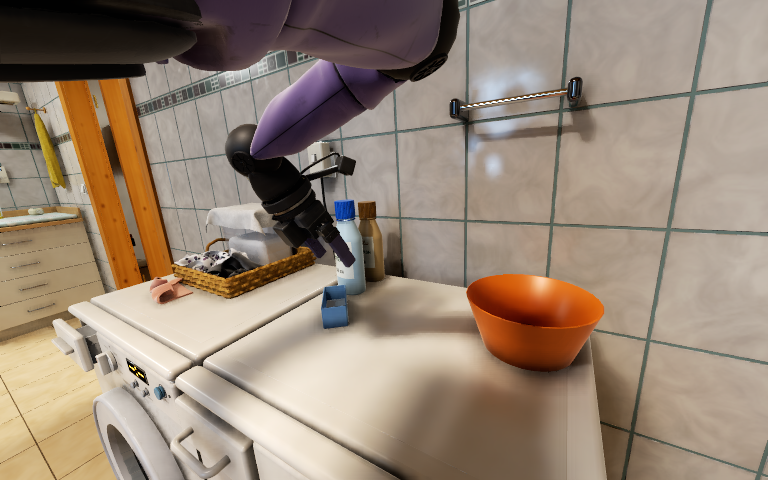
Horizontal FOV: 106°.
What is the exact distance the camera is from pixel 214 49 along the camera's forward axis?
0.102m

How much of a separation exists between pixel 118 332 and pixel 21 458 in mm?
1394

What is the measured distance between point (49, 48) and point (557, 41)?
0.786m

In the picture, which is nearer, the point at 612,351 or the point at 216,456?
the point at 216,456

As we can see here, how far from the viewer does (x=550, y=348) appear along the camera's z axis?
1.332ft

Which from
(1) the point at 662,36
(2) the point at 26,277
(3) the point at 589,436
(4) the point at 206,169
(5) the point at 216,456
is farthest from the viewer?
(2) the point at 26,277

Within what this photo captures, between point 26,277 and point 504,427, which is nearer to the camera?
point 504,427

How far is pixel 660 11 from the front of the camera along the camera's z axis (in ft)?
1.702

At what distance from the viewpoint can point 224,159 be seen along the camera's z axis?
1291 mm

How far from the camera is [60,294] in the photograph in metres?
2.442

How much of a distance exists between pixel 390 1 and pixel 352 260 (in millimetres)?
321

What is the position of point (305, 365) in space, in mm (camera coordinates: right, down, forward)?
(-130, 207, 480)

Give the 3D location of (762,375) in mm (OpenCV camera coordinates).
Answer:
(729, 261, 561)

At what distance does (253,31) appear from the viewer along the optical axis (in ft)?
0.292

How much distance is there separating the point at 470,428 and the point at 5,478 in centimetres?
197.5

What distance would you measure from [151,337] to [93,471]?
1155 millimetres

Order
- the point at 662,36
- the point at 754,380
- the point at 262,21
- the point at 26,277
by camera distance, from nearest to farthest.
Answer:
the point at 262,21
the point at 662,36
the point at 754,380
the point at 26,277

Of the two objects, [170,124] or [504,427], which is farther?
[170,124]

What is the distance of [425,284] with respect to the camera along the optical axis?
778mm

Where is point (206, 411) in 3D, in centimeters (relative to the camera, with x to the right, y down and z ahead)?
(-27.0, 26.1, 44.4)

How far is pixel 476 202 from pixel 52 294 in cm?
344.3

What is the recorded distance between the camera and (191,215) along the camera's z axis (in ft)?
5.122

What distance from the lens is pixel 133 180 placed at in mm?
2422
